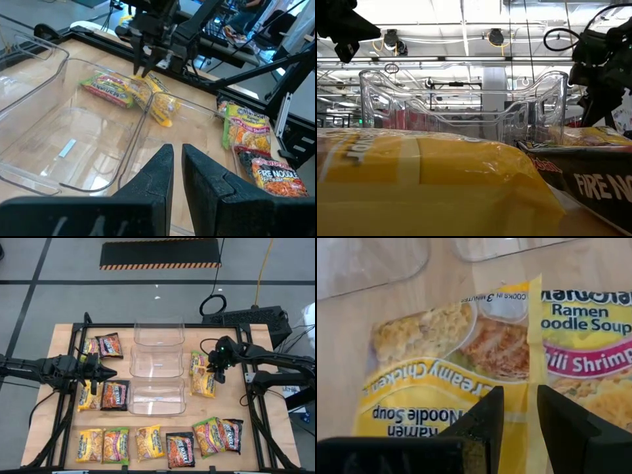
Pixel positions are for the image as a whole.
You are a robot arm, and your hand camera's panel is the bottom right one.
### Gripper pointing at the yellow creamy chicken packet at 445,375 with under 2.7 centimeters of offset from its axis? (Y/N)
N

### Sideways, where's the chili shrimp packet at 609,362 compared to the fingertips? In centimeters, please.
right: 5.6 centimeters

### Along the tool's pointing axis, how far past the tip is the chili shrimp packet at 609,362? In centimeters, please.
2.2 centimeters

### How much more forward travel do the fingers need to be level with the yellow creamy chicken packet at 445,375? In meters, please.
0.015 meters

